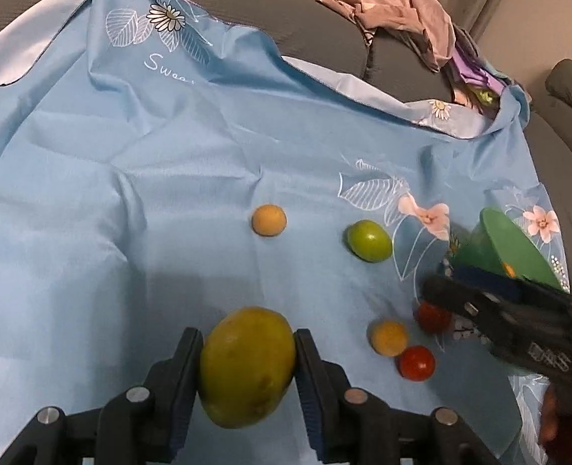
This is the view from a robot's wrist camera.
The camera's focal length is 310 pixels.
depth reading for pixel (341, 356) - 7.5 in
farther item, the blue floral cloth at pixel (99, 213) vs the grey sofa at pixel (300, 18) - the grey sofa
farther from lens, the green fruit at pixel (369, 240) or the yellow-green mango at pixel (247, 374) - the green fruit
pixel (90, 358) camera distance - 4.5 in
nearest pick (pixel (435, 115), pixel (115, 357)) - pixel (115, 357)
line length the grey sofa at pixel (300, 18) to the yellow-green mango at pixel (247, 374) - 21.7 in
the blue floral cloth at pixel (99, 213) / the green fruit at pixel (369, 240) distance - 8.0 in
